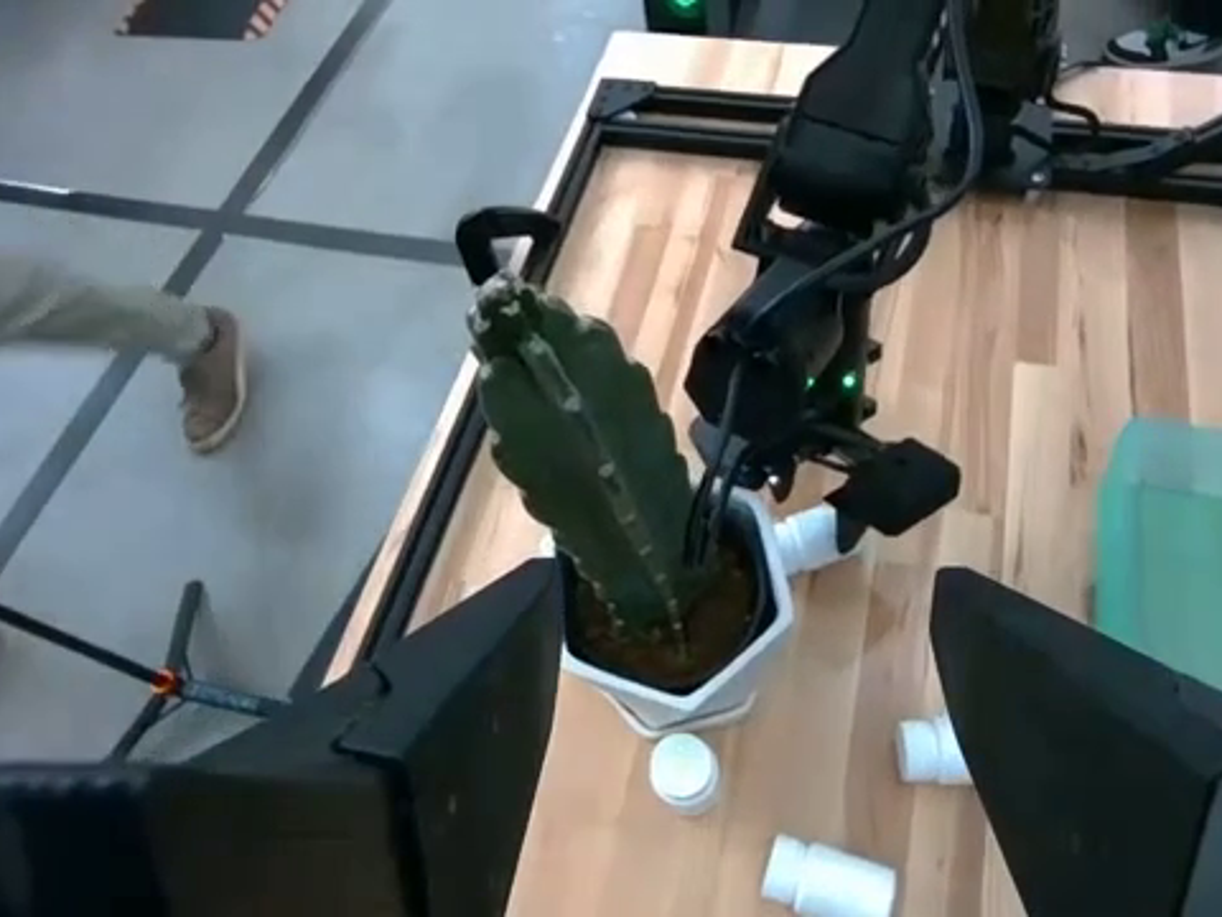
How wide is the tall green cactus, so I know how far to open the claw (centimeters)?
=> 6.6
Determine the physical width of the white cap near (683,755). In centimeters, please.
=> 3.9
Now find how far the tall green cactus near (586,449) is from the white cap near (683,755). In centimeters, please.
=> 23.7
